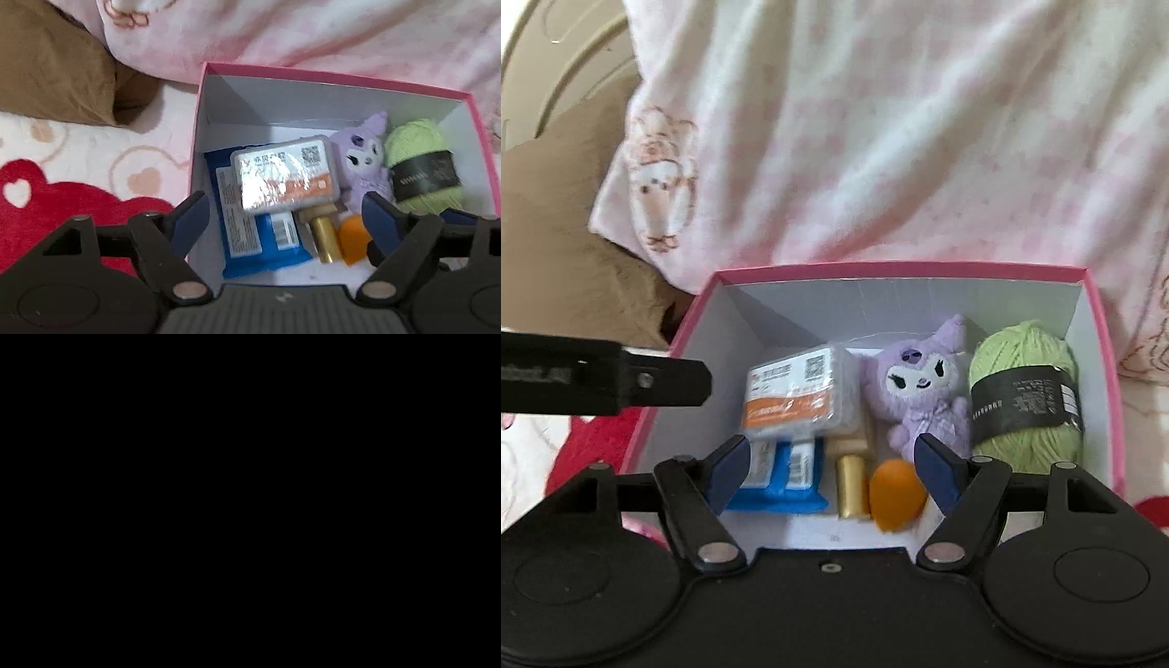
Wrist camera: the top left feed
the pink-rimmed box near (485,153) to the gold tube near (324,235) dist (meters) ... 0.187
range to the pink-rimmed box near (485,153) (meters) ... 0.286
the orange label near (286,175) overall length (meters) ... 0.087
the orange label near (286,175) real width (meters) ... 0.060
